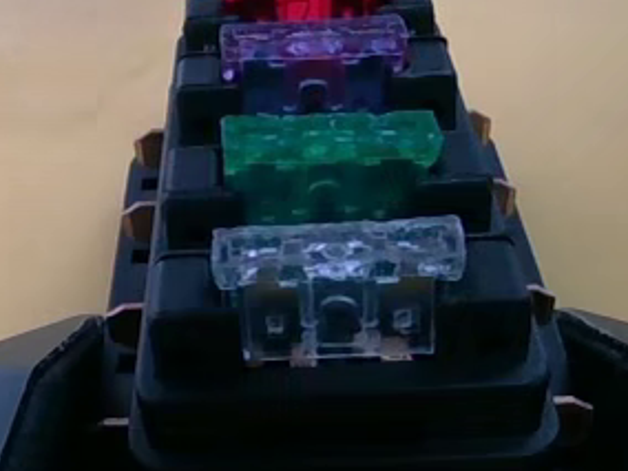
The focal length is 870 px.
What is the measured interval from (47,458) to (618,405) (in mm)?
52

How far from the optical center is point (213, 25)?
0.409ft

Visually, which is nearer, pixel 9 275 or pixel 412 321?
pixel 412 321

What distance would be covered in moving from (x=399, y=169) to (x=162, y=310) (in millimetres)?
31

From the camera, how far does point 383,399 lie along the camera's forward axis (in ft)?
0.253

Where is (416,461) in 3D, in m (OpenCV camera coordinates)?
(0.009, 0.020, 0.078)

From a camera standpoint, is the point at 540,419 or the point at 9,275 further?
the point at 9,275

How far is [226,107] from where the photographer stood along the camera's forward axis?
111 millimetres

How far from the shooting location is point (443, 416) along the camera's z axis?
7.8 centimetres

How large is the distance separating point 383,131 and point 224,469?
0.136ft

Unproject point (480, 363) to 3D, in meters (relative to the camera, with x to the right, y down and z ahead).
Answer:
(0.015, 0.011, 0.080)

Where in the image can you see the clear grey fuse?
(339,288)

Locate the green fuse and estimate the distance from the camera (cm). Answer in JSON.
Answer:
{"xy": [328, 164], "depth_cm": 9.3}

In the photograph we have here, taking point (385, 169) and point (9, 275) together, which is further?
point (9, 275)

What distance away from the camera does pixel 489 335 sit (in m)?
0.080

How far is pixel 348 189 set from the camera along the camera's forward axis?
0.311 ft

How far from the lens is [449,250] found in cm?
8.2

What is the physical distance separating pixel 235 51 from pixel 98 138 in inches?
2.00

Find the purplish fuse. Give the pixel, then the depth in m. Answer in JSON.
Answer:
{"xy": [317, 43], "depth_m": 0.112}

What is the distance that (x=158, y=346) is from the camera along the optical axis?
7.8cm
